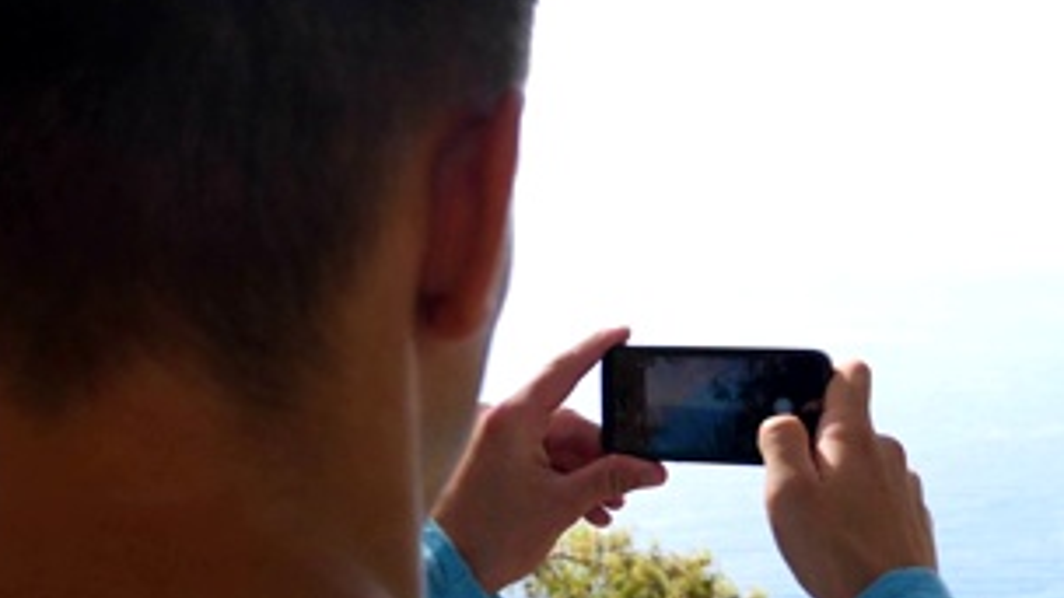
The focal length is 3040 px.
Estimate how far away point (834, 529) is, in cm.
162.3
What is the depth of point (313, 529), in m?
1.462
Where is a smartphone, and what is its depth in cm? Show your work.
Location: (705, 400)
Edges: (603, 410), (824, 386)
Apparent size = √((824 − 603)² + (410 − 386)²) = 222 px
True size ≈ 13.0 cm
Distance = focal length × true size ÷ apparent size = 3040 × 13.0 ÷ 222 = 178.0 cm
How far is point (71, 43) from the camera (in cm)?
145.9
